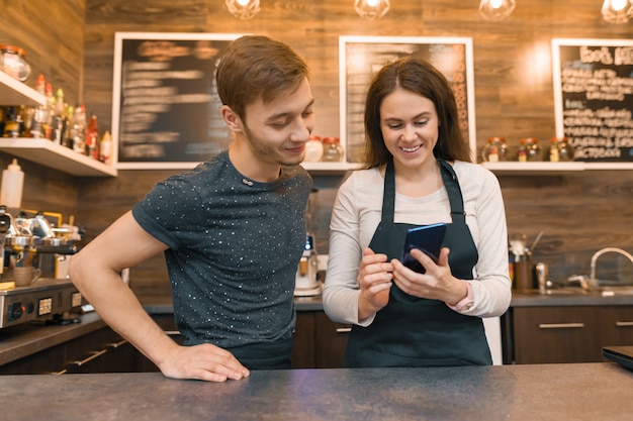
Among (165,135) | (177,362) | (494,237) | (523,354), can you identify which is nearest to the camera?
(177,362)

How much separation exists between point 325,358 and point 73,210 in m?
1.73

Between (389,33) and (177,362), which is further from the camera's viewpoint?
(389,33)

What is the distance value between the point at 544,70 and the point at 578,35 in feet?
1.10

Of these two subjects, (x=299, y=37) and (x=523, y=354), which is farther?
(x=299, y=37)

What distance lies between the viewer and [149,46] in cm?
290

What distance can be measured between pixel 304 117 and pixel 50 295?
3.85 ft

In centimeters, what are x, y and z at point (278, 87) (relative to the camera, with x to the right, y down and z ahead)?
(-8, -27, 105)

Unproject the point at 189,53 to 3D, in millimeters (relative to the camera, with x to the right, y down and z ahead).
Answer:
(-773, -961, 2900)

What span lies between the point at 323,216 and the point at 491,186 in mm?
1641

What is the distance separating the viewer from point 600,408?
27.7 inches

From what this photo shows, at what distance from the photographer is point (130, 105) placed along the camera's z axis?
2869 mm

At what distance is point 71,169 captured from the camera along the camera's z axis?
2.59 m

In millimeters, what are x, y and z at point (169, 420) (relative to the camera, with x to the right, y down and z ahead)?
(-206, 294, 666)

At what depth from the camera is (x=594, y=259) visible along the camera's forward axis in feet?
9.61

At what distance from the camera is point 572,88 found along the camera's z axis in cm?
299

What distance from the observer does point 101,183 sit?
2871 millimetres

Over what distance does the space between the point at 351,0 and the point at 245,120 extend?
7.37 ft

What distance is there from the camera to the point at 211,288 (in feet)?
3.58

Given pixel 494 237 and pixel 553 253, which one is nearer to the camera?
pixel 494 237

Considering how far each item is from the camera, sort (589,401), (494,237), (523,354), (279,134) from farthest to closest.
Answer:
(523,354)
(494,237)
(279,134)
(589,401)

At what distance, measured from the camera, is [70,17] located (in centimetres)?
276

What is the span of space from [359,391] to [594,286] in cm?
258
